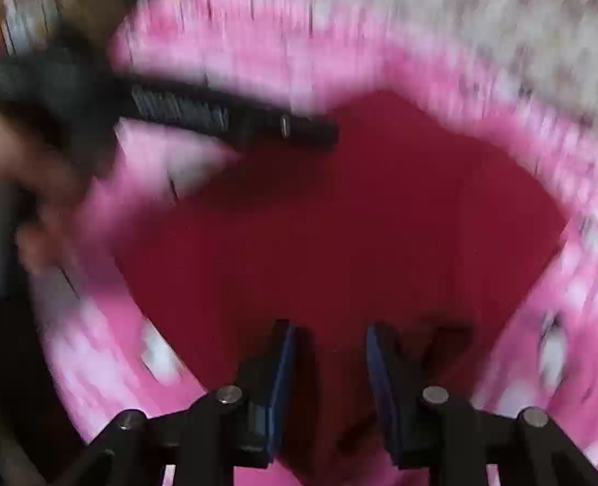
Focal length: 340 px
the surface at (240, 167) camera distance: 21 centimeters
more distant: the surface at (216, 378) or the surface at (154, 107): The surface at (216, 378)
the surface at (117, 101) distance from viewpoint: 10 centimeters
